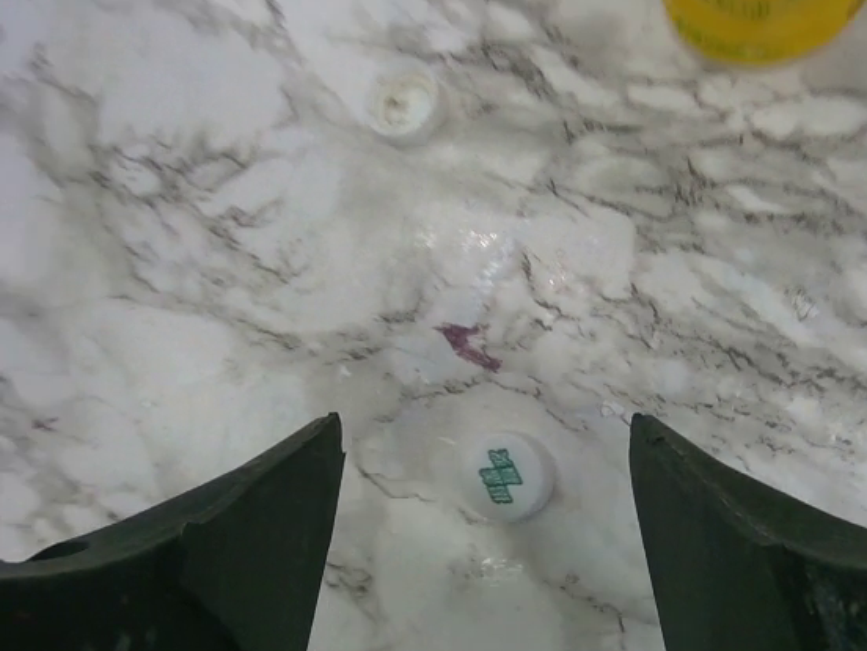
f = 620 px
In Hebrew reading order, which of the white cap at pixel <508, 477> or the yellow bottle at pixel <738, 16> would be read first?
The yellow bottle
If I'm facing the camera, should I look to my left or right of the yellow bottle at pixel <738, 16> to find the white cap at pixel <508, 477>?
Right
